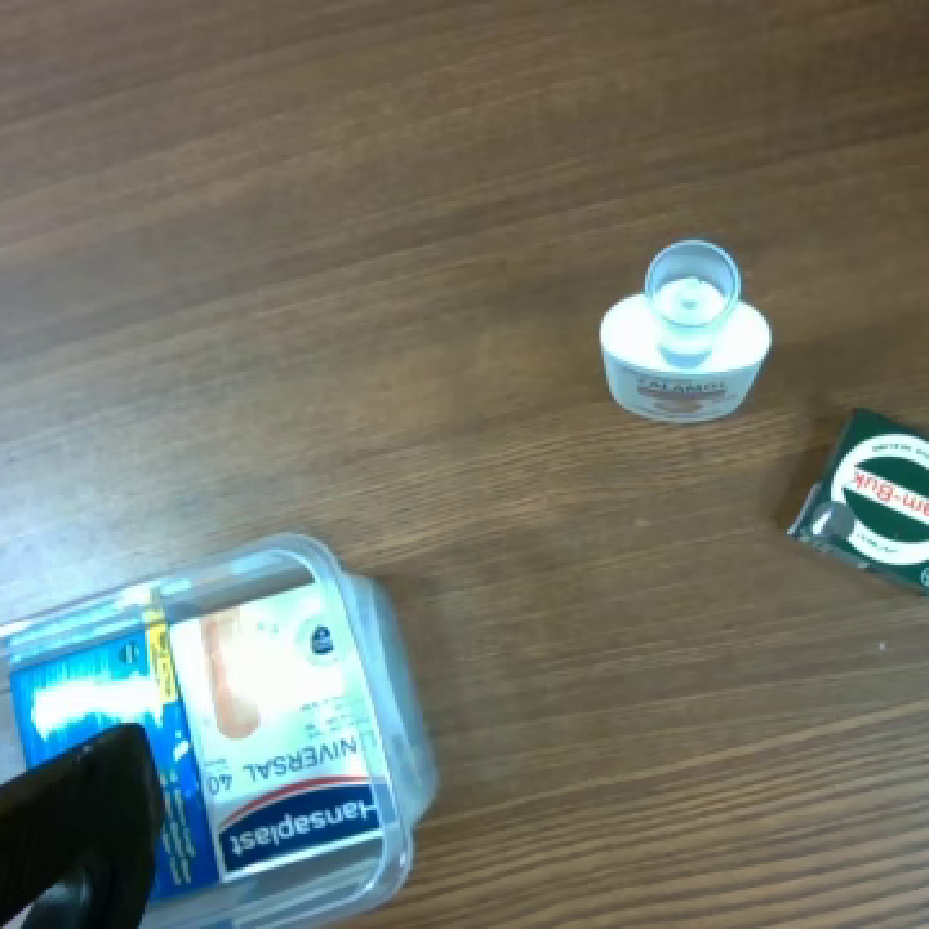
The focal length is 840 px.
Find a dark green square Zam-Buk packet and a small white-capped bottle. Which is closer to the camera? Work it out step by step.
Dark green square Zam-Buk packet: at (894, 501), depth ≈ 35.7 cm
Small white-capped bottle: at (682, 334), depth ≈ 28.6 cm
Depths: 28.6 < 35.7
Closer to the camera: small white-capped bottle
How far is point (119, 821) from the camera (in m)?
0.09
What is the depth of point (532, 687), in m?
0.38
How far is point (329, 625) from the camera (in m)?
0.35
